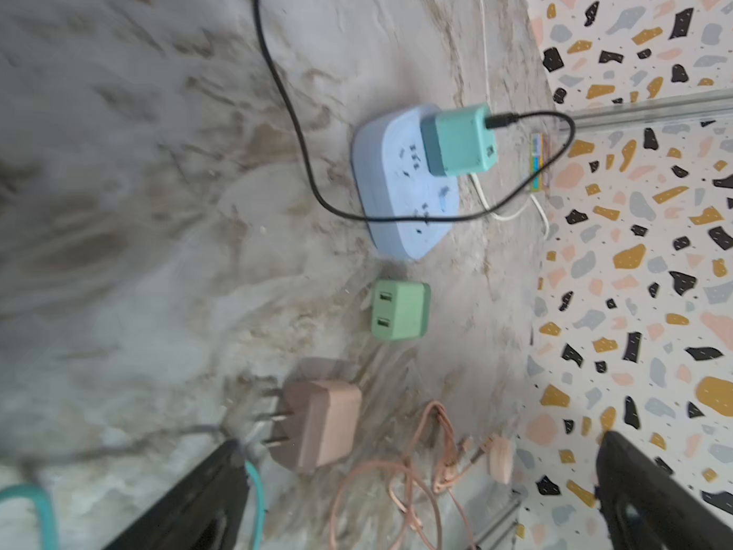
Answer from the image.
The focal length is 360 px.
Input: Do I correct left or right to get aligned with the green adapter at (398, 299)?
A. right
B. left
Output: B. left
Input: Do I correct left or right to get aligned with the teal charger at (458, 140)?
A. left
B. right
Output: B. right
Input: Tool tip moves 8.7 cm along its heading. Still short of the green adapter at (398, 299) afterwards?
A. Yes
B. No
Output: A. Yes
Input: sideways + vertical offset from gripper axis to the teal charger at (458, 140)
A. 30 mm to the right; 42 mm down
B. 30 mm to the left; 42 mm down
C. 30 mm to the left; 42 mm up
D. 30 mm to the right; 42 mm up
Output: D. 30 mm to the right; 42 mm up
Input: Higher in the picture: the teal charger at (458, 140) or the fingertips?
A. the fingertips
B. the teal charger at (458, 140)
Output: B. the teal charger at (458, 140)
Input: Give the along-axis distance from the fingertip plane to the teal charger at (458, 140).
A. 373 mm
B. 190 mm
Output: B. 190 mm
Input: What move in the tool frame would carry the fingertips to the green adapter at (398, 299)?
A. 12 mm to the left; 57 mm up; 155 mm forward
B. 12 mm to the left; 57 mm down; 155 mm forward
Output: B. 12 mm to the left; 57 mm down; 155 mm forward
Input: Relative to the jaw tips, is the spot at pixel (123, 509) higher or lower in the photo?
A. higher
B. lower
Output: B. lower
